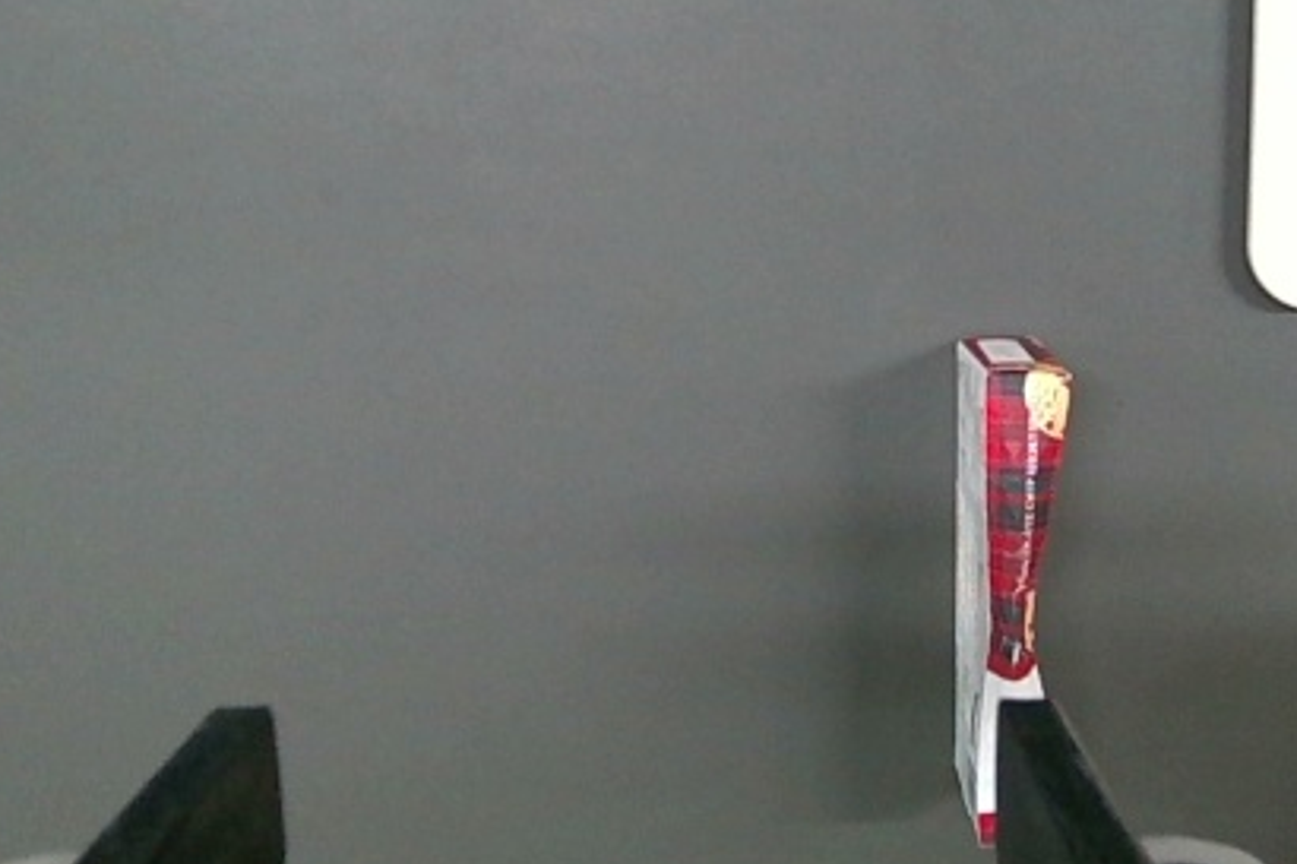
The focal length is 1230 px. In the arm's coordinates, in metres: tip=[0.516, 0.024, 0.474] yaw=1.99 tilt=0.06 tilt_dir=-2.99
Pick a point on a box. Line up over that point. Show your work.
Box: at (1013, 390)
Spot straight below the gripper: (675, 312)
Offset right in the image ≈ 0.150 m
Offset up in the image ≈ -0.025 m
Image right, in the arm's axes = (cos(yaw), sin(yaw)) = (cos(1.99), sin(1.99)) = (-0.407, 0.913)
Image up, in the arm's axes = (-sin(yaw), cos(yaw)) = (-0.913, -0.407)
Move = offset right · image right + offset up · image up = 0.150 · (-0.407, 0.913) + (-0.025) · (-0.913, -0.407) = (-0.038, 0.147) m
Goal = tip + move = (0.516, 0.024) + (-0.038, 0.147) = (0.478, 0.171) m
Distance to move = √((-0.038)² + 0.147²) = 0.152 m
Lined up before the move (within 0.02 m)? 0.152 ≥ 0.02, so no
